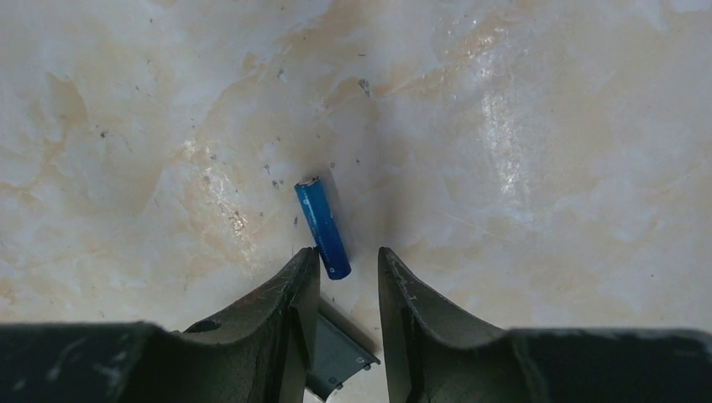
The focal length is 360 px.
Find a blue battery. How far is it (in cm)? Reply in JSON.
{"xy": [310, 189], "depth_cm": 13.8}
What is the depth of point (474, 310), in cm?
16.1
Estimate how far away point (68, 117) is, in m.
0.145
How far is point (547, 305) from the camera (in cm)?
15.6
